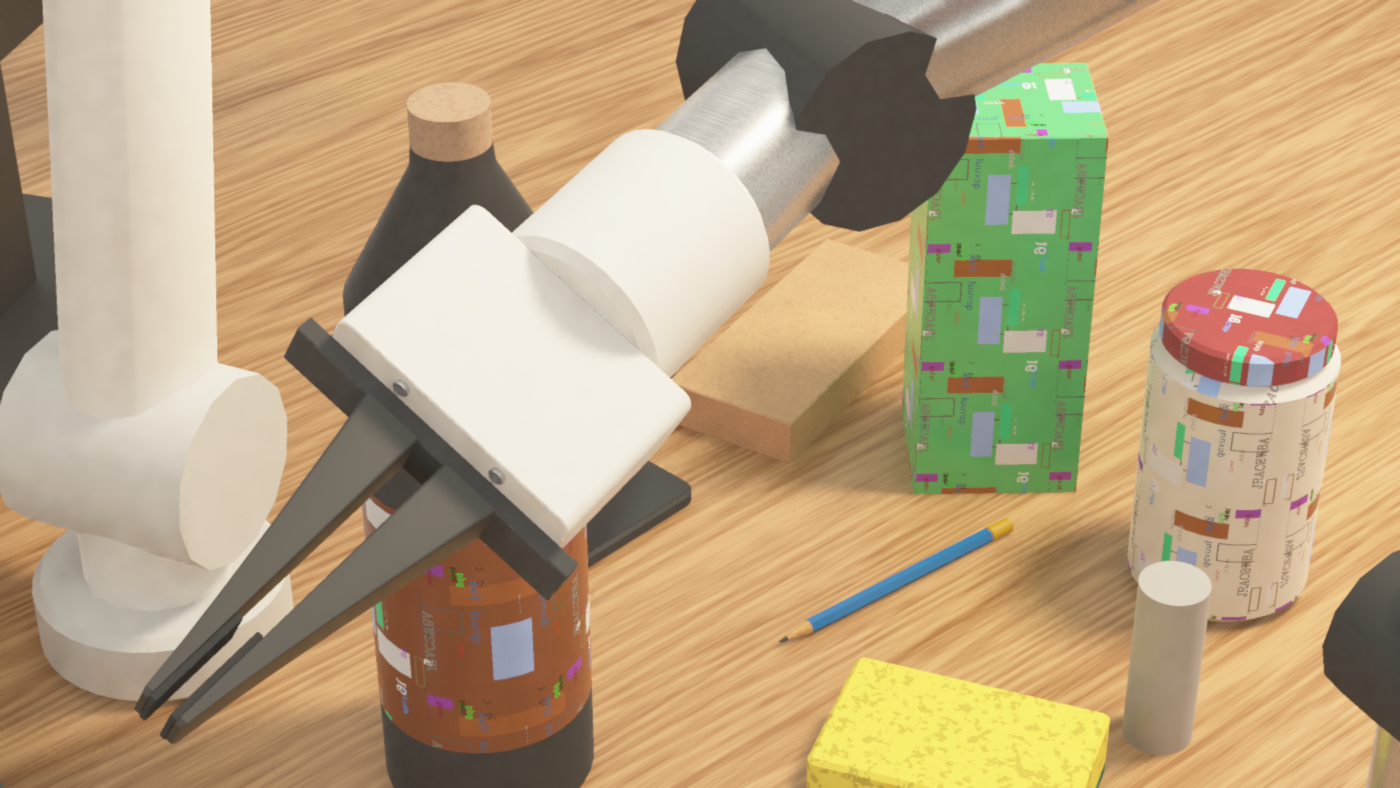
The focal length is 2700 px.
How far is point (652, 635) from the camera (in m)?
1.206
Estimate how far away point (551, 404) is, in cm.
71.2
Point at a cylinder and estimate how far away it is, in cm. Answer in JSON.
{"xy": [1166, 657], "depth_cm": 110.9}
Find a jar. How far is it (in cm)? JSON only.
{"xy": [1236, 436], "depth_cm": 114.8}
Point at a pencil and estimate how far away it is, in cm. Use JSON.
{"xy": [901, 579], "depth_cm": 122.8}
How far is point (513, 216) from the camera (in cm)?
98.1
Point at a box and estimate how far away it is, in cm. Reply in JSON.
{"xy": [1007, 293], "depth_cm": 122.9}
